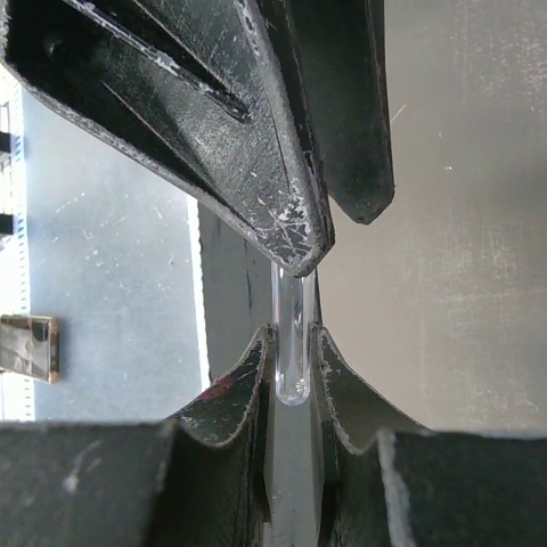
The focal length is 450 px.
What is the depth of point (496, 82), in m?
0.24
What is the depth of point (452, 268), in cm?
25.7
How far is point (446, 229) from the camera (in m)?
0.26
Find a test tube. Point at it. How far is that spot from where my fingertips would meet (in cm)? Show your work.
Where the fingertips would meet: pixel (296, 338), depth: about 14.9 cm
Test tube: pixel (293, 295), depth: about 13.5 cm
Forward = object depth - fingertip depth = 13.5 - 14.9 = -1.4 cm
Right of the fingertips: about -0.1 cm
Down from the fingertips: about -1.5 cm
Straight-line distance = sqrt(forward^2 + right^2 + down^2) = sqrt((-1.4)^2 + (-0.1)^2 + (-1.5)^2) = 2.1 cm
